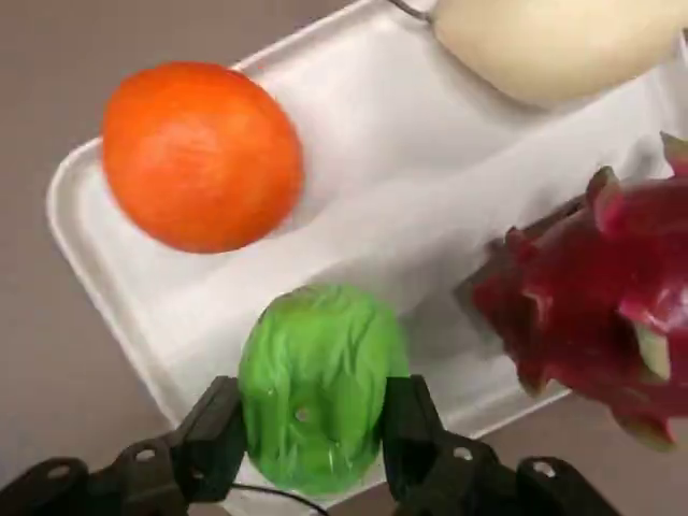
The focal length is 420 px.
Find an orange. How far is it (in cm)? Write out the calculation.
Location: (202, 156)
Endpoints: (102, 157), (302, 157)
Apparent span = 302 - 102 = 200 px
Actual span ≈ 6.9 cm
Distance = focal length * actual span / apparent span = 420 * 6.9 / 200 = 14.5 cm
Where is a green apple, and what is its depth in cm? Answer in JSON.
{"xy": [318, 383], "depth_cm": 12.0}
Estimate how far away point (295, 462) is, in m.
0.121
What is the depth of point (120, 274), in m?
0.209
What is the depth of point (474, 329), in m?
0.221
